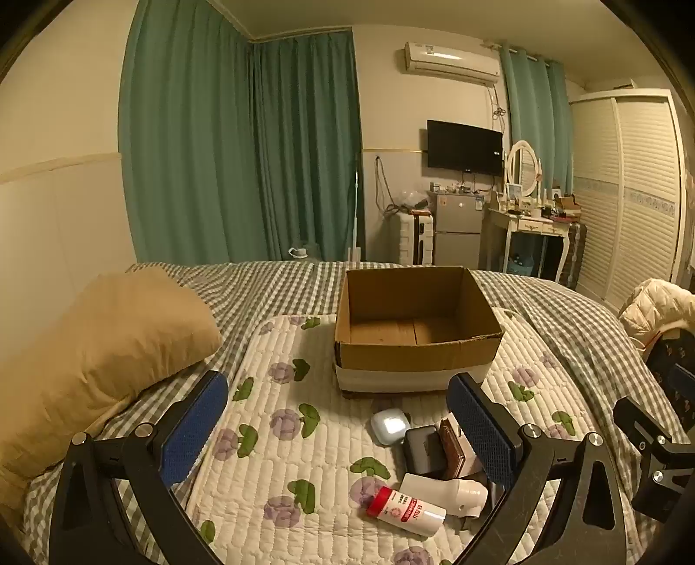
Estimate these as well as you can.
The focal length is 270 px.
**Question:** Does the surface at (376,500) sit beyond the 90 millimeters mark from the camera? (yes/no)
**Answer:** yes

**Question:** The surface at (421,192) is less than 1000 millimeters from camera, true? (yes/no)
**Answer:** no

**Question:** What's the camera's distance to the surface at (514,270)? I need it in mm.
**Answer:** 1890

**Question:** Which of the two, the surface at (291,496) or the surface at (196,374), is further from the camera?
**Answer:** surface at (196,374)

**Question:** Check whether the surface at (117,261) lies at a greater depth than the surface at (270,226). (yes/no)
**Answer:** no

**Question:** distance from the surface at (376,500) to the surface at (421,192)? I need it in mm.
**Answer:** 2278

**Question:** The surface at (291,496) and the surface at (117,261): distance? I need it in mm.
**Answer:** 932

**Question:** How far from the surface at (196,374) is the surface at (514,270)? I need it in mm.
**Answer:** 2329

